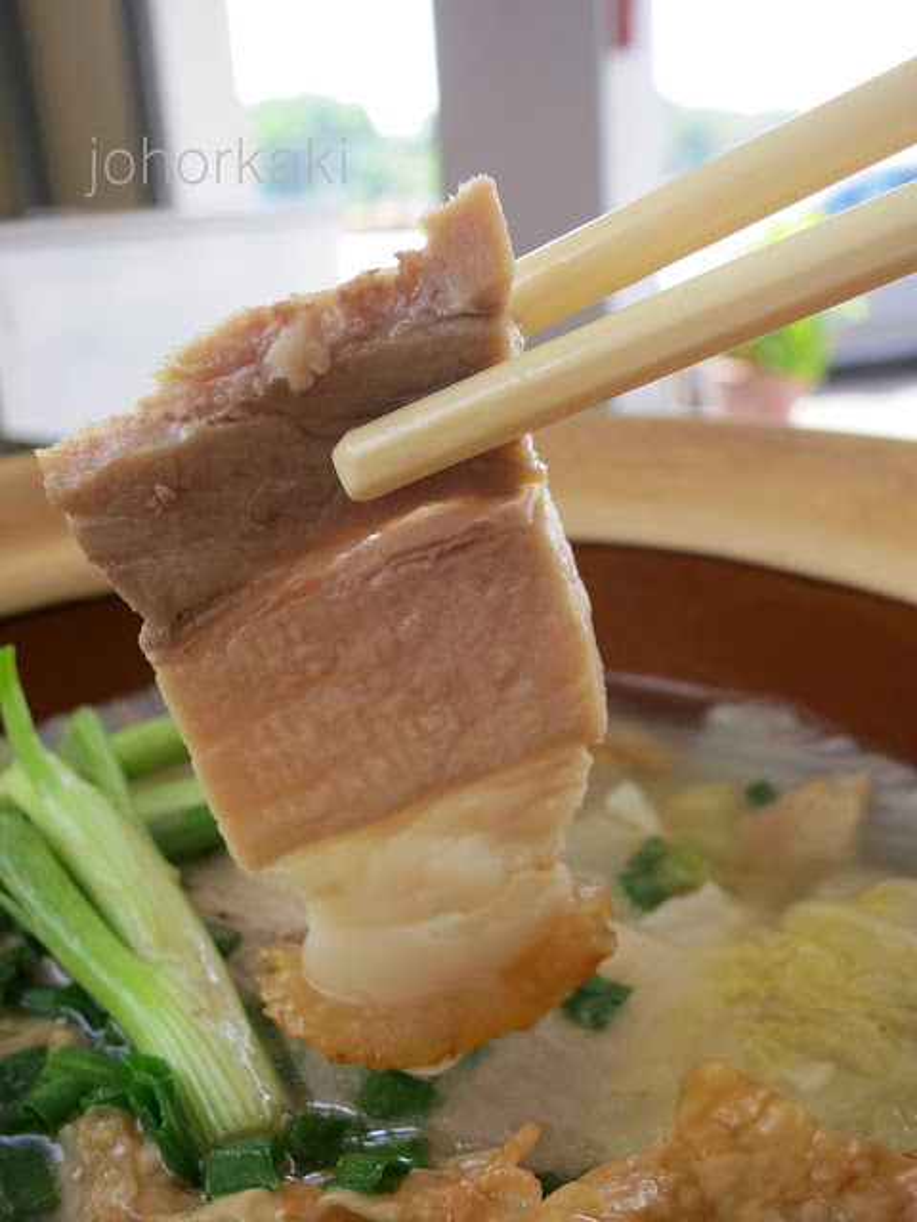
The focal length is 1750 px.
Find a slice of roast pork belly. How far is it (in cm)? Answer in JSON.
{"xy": [363, 653], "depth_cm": 14.0}
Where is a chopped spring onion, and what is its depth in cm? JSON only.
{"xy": [159, 1112], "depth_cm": 15.3}
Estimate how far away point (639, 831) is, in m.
0.200
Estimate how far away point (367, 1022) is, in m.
0.152
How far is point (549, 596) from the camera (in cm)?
13.9
